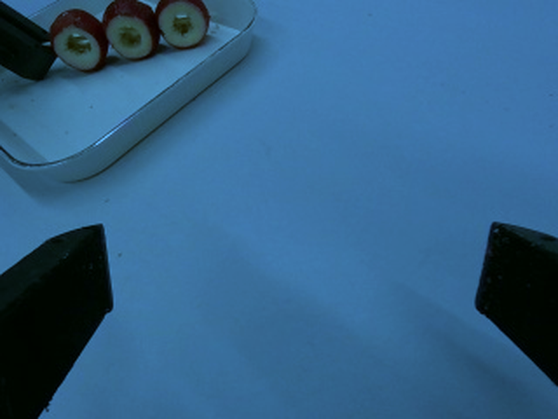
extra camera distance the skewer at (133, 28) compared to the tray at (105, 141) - 42 millimetres
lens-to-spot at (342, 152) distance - 161 millimetres
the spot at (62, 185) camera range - 169 millimetres
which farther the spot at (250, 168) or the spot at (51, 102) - the spot at (51, 102)
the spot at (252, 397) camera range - 109 millimetres
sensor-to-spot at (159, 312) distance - 128 millimetres
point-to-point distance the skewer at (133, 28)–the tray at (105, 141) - 81 millimetres
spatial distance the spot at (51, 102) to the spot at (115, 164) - 72 millimetres
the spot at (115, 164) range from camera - 173 millimetres
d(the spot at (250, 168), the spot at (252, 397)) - 89 millimetres
